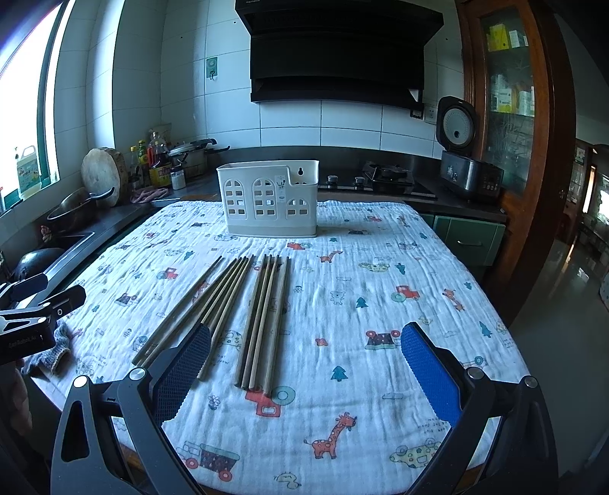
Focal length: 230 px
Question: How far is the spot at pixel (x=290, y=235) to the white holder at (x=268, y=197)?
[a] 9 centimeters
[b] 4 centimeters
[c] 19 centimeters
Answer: [a]

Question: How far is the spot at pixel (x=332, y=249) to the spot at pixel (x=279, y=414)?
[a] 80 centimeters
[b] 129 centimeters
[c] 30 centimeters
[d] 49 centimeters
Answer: [c]

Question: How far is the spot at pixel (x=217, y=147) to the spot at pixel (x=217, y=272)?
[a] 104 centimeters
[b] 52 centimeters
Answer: [a]

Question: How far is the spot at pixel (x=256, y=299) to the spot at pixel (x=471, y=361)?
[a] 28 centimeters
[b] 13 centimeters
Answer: [a]

